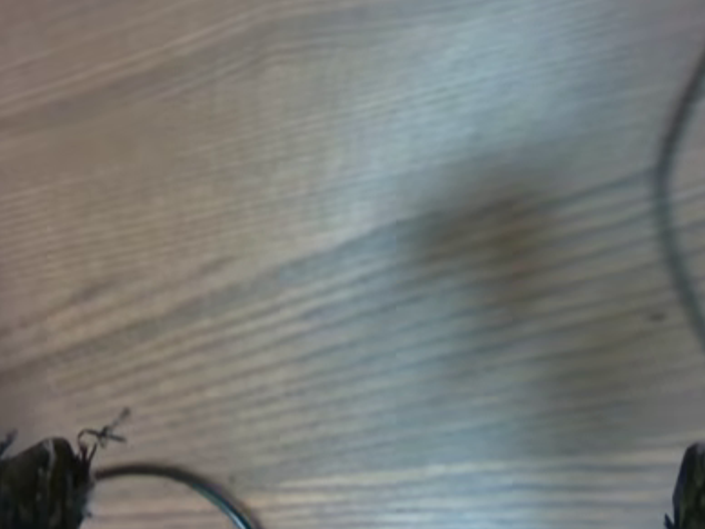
depth from camera for the point at (109, 179)
Give it in inches. Leave out the unit.

12

What's the camera depth reading for the point at (80, 291) in inches? Leave out the unit.

12

Which of the point at (585, 391) and the point at (120, 528) is at the greater distance from the camera?

point at (120, 528)

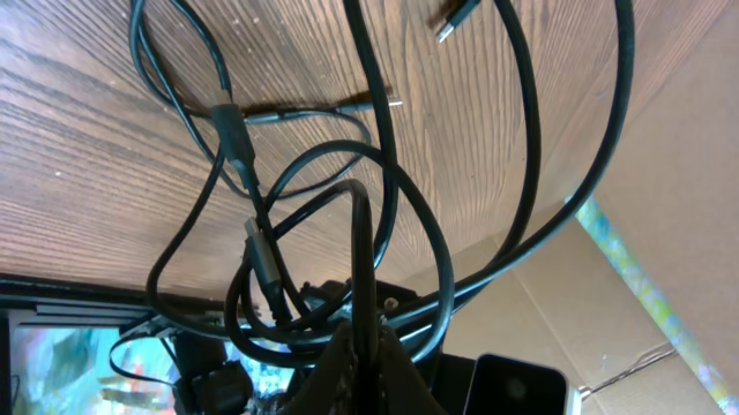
depth from camera for the point at (179, 371)
Give it in inches. Leave out the unit.

19

What's the camera depth reading for the point at (666, 67) in inches? Leave out the unit.

20

Which of the point at (663, 75) and the point at (200, 243) is at the greater distance from the camera?

point at (663, 75)

